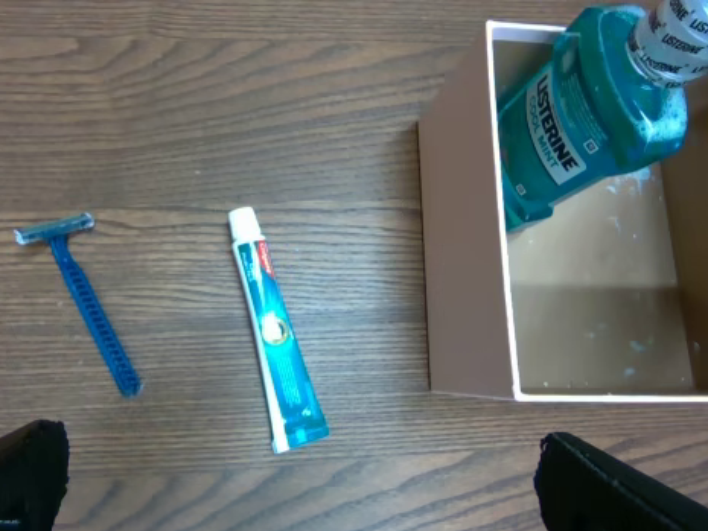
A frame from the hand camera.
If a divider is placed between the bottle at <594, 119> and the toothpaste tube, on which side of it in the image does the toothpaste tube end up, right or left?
left
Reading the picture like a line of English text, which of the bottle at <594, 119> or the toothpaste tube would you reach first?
the toothpaste tube
